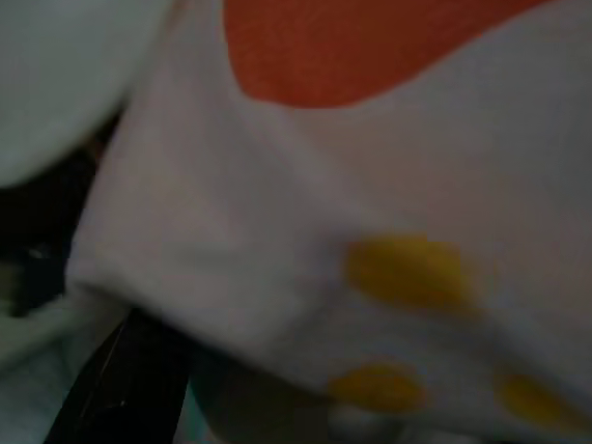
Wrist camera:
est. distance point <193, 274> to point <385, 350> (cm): 3.4
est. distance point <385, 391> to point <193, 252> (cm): 3.8
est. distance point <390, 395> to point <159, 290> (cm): 4.2
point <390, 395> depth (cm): 6.6
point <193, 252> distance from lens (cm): 7.0
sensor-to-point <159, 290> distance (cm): 7.3
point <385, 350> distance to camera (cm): 7.0
